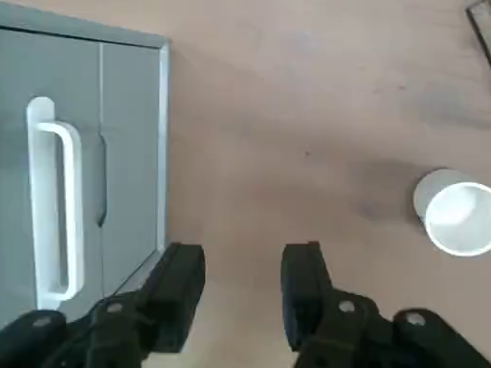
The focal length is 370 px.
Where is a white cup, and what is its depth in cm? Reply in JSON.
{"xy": [461, 212], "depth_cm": 52.5}
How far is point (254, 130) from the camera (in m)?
0.552
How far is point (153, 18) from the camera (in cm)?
54.2
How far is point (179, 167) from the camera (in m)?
0.579
